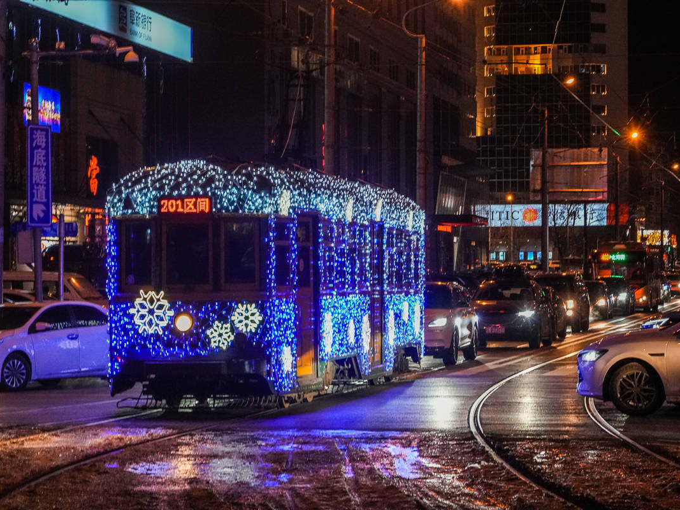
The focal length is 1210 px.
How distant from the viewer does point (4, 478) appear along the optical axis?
391 inches

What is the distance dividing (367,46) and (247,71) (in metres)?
13.4

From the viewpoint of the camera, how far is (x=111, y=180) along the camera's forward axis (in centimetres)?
4343

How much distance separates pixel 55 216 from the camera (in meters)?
38.1

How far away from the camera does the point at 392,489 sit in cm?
929

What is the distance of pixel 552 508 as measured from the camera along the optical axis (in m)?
8.58

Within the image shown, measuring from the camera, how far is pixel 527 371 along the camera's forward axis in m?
22.1

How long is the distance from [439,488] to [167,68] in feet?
138

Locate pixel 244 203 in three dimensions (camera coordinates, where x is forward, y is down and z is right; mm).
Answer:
(14483, -621, -1143)

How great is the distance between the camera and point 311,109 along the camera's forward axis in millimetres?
56335

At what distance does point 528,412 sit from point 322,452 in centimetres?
445

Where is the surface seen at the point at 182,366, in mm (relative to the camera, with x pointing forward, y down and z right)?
(14235, 1308, -1851)

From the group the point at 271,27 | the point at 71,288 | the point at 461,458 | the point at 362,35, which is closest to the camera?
the point at 461,458

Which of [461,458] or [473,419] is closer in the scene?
[461,458]

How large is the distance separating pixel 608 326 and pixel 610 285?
9136 millimetres

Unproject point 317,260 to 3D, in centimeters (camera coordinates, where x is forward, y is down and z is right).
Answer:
(1519, 7, -29)

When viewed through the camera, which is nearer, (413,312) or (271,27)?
(413,312)

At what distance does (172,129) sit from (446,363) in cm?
2964

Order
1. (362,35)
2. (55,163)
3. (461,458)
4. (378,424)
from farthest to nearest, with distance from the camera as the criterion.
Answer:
1. (362,35)
2. (55,163)
3. (378,424)
4. (461,458)

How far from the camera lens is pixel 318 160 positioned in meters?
56.6

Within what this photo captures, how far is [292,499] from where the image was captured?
8.88 m

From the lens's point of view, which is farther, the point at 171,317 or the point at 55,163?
the point at 55,163

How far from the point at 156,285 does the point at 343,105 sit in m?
47.4
